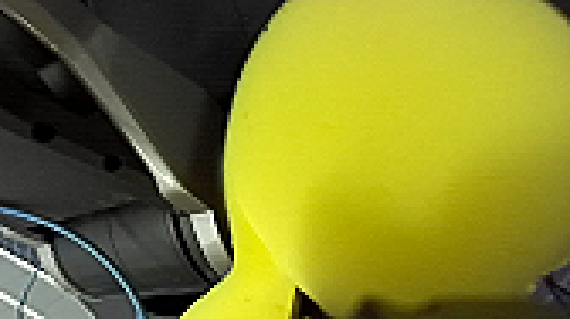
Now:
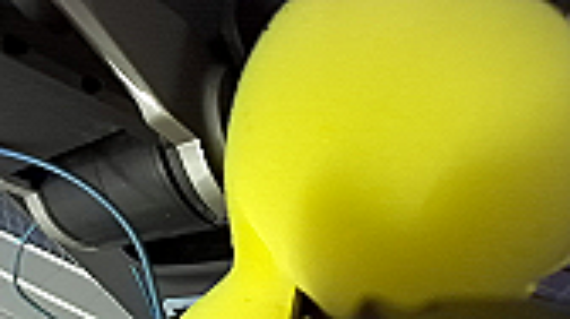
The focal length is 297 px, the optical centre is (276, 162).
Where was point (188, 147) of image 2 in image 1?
[201, 218]
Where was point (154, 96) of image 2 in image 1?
[169, 172]
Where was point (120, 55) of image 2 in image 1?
[140, 134]
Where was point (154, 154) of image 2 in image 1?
[167, 221]
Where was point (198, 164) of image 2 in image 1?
[209, 233]
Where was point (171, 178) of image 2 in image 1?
[181, 242]
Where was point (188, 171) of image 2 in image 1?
[198, 237]
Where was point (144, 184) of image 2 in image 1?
[154, 247]
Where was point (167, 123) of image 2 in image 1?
[182, 197]
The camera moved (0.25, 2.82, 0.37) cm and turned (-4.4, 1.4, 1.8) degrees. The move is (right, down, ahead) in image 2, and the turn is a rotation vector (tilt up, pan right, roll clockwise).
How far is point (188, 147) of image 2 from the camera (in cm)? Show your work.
In image 1: (201, 218)
Lens distortion: small
With the camera's turn undone = (201, 218) rotated by (4.4, -1.4, -1.8) degrees = (196, 197)
Disparity in y = 197 - 147 = 50 px
Pixels from centre = 197 - 162 = 35 px
Depth = (focal length * move down - pixels from centre * move ahead) / disparity = (297 * 2.82 - 35 * 0.37) / 50 = (837.54 - 12.95) / 50 = 824.59 / 50 = 16.5 cm
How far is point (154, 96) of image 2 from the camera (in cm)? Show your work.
In image 1: (169, 172)
Lens distortion: small
With the camera's turn undone = (169, 172) rotated by (4.4, -1.4, -1.8) degrees = (161, 153)
Disparity in y = 153 - 96 = 57 px
Pixels from centre = 153 - 162 = -9 px
Depth = (focal length * move down - pixels from centre * move ahead) / disparity = (297 * 2.82 - (-9) * 0.37) / 57 = (837.54 - (-3.33)) / 57 = 840.87 / 57 = 14.8 cm
